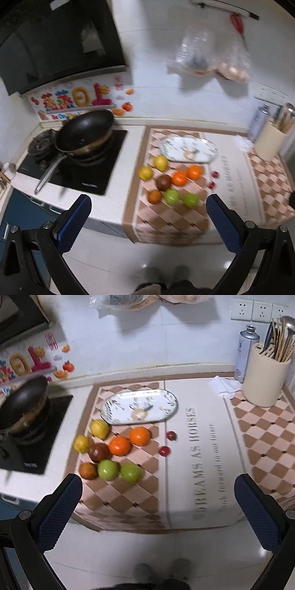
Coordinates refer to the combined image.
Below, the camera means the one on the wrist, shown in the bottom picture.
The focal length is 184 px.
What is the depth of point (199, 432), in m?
0.571
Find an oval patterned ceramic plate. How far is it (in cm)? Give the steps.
Position in the image: (139, 406)
Endpoints: (100, 410), (177, 404)
Span in the image = sqrt((177 - 100)^2 + (410 - 404)^2) = 77 px
Actual span: about 27.9 cm
Depth = focal length * actual span / span in the image = 184 * 27.9 / 77 = 66.7 cm
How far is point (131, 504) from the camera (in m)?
0.446
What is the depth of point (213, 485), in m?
0.456
